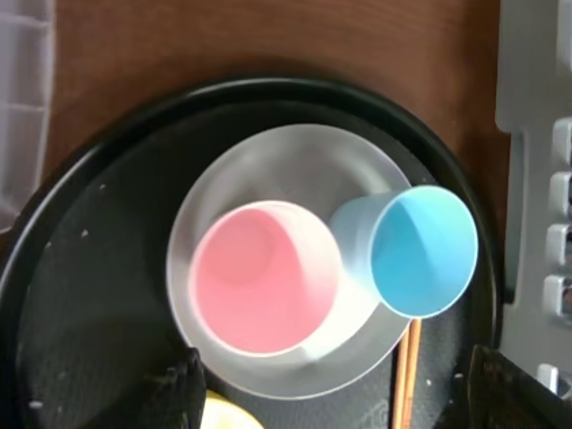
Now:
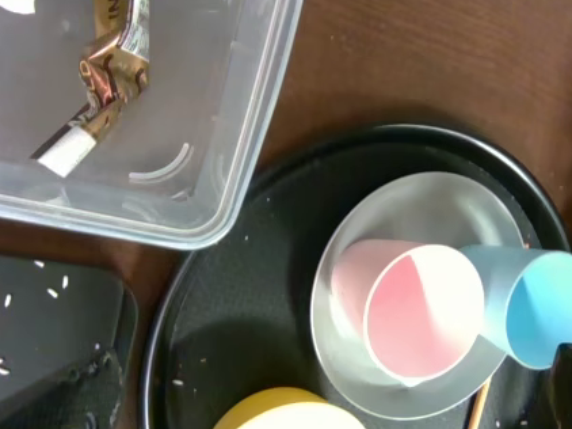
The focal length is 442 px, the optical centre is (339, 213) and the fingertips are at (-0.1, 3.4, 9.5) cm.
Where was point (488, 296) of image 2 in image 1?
[354, 249]
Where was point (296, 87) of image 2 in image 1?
[111, 58]
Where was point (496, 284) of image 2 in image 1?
[362, 234]
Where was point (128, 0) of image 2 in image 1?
out of view
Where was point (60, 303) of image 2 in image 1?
out of view
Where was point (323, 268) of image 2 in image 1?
[178, 251]
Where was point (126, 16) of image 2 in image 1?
out of view
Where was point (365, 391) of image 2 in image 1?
[263, 377]
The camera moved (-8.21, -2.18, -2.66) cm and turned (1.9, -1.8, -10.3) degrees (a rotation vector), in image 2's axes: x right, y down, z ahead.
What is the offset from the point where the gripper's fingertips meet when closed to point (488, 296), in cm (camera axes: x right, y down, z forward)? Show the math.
In image 1: (354, 249)
Lens distortion: small
Corrected for the turn = (354, 249) rotated by (-1.9, 1.8, 10.3) degrees = (360, 267)
Shift in x = 360 − 488 = -128 px
Pixels from centre = 360 − 339 = 21 px
Depth = (focal length × move right − pixels from centre × move ahead) ÷ shift = (442 × (-8.21) − 21 × (-2.66)) ÷ (-128) = (-3628.82 − (-55.86)) ÷ (-128) = -3572.96 ÷ (-128) = 27.9 cm
Right of the camera = (x − centre x) × depth ÷ focal length = (488 − 339) × 27.9 ÷ 442 = 9.4 cm
Down from the camera = (y − centre y) × depth ÷ focal length = (296 − 213) × 27.9 ÷ 442 = 5.2 cm
Offset = (right, down, depth) − fingertips = (9.4, 5.2, 27.9) − (-0.1, 3.4, 9.5) = (9.5, 1.8, 18.4) cm
Between the fingers? no
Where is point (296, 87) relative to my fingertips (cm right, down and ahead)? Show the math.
In image 1: (111, 58)
Lens distortion: small
Corrected for the turn = (111, 58) rotated by (-1.9, 1.8, 10.3) degrees = (160, 40)
Shift in x = 160 − 296 = -136 px
Pixels from centre = 160 − 339 = -179 px
Depth = (focal length × move right − pixels from centre × move ahead) ÷ shift = (442 × (-8.21) − (-179) × (-2.66)) ÷ (-136) = (-3628.82 − 476.14) ÷ (-136) = -4104.96 ÷ (-136) = 30.2 cm
Right of the camera = (x − centre x) × depth ÷ focal length = (296 − 339) × 30.2 ÷ 442 = -2.9 cm
Down from the camera = (y − centre y) × depth ÷ focal length = (87 − 213) × 30.2 ÷ 442 = -8.6 cm
Offset = (right, down, depth) − fingertips = (-2.9, -8.6, 30.2) − (-0.1, 3.4, 9.5) = (-2.8, -12.0, 20.7) cm
Between the fingers? no
